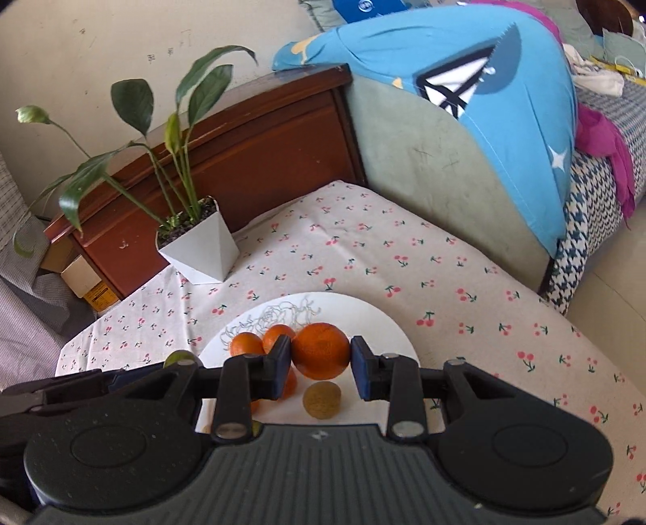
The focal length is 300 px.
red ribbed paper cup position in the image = not in view
measured depth of the brown kiwi = 19 cm
the point at (x=332, y=215) camera depth = 39 cm
